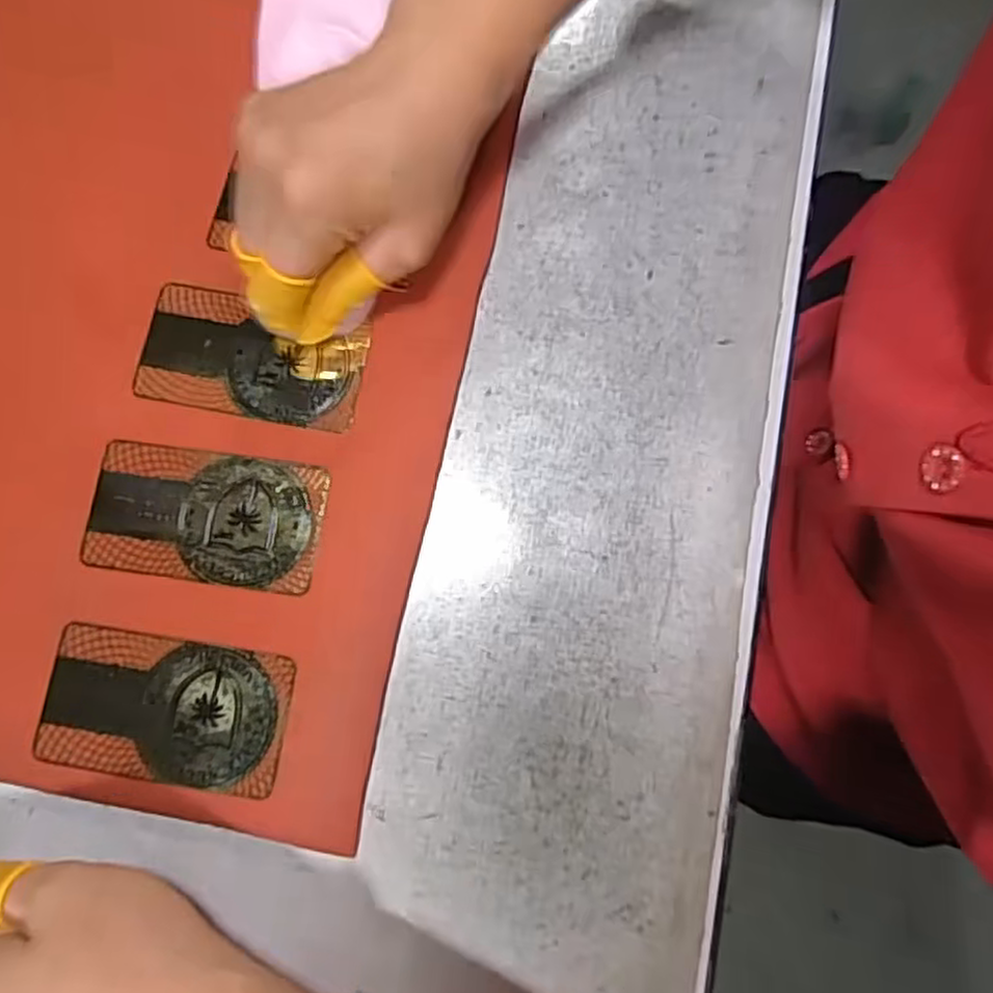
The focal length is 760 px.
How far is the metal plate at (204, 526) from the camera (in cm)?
28.0
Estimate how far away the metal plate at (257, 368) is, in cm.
29.3
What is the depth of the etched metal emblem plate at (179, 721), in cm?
26.6
